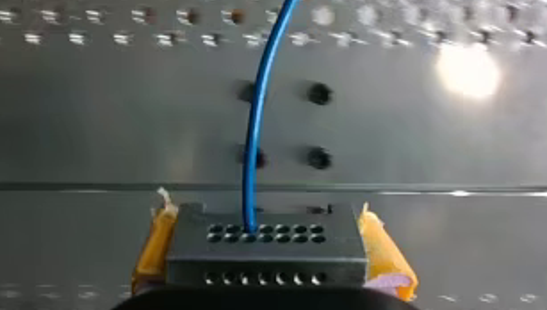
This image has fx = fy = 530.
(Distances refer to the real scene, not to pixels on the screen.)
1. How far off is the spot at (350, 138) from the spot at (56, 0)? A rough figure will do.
146 millimetres
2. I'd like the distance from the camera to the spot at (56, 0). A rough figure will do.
236 millimetres
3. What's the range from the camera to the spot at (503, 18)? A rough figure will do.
240 millimetres
